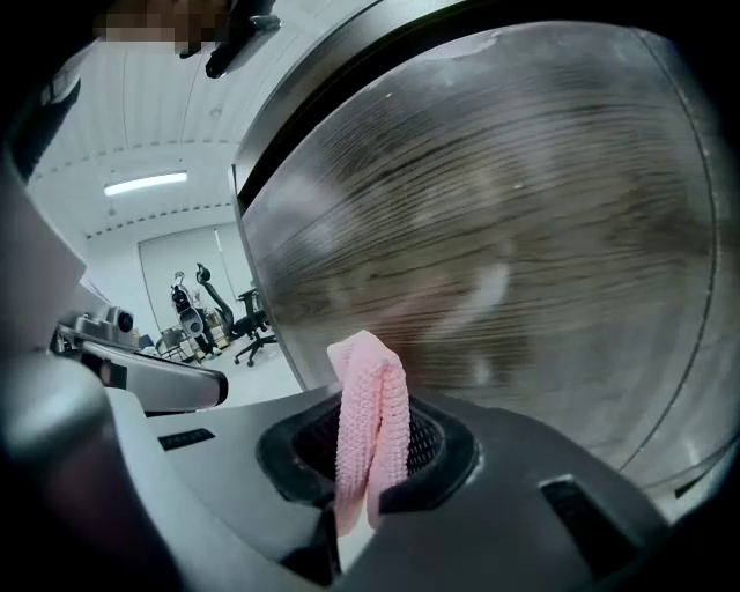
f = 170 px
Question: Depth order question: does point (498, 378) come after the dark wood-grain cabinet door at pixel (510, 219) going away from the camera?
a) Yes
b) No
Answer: a

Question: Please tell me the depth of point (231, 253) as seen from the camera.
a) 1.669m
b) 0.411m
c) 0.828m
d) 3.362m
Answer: d

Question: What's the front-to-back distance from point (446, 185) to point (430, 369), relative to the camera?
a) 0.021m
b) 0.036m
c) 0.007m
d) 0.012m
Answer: b

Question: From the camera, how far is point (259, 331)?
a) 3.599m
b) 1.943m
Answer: b

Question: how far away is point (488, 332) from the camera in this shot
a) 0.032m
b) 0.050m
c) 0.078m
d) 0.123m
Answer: c

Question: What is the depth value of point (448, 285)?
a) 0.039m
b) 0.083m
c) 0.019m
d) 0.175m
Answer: b

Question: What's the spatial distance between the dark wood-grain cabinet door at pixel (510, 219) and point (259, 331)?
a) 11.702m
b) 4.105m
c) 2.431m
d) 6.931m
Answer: c

